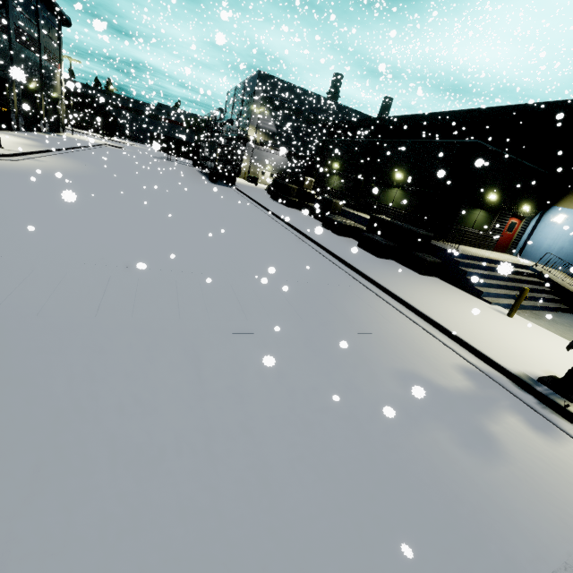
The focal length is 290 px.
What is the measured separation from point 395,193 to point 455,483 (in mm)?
18302

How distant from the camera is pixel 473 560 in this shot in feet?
9.68

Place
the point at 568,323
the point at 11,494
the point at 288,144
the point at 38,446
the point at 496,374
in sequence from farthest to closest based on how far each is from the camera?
the point at 288,144 → the point at 568,323 → the point at 496,374 → the point at 38,446 → the point at 11,494

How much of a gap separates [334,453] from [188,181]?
94.2 feet

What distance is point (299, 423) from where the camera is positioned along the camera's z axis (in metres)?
4.02

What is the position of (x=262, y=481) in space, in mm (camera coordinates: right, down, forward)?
(-262, 2149, 3162)

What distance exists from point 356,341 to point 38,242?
837 cm

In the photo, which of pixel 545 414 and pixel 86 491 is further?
pixel 545 414

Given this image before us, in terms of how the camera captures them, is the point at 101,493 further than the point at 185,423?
No

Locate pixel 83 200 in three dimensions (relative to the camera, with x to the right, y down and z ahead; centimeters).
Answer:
(-859, -366, 1214)

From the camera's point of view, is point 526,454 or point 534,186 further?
point 534,186

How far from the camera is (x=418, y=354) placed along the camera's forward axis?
22.1 feet

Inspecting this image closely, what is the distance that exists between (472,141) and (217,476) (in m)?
17.5

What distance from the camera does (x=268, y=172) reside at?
4788cm

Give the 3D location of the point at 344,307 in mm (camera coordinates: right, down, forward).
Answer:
(1669, 608, 8281)

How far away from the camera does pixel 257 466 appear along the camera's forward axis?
330 cm

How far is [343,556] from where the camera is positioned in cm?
271

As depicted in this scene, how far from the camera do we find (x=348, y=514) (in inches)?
121

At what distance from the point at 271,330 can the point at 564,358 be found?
8.48 metres

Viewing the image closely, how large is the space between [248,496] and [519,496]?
363 cm

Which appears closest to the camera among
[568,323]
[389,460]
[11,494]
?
[11,494]

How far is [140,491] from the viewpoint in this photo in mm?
2793

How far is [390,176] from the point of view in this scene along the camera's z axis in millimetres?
19328
